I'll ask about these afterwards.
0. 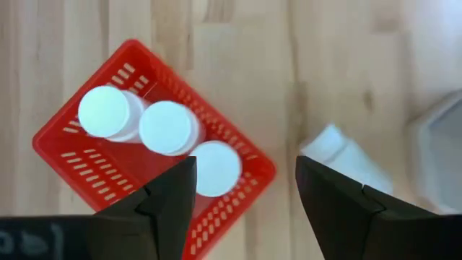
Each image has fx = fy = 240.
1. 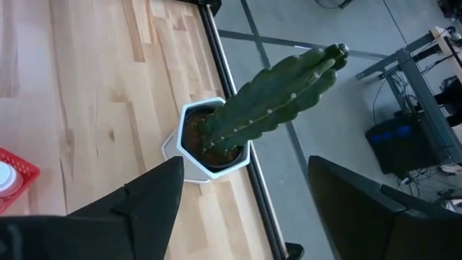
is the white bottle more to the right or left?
left
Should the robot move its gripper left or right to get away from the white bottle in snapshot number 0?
right
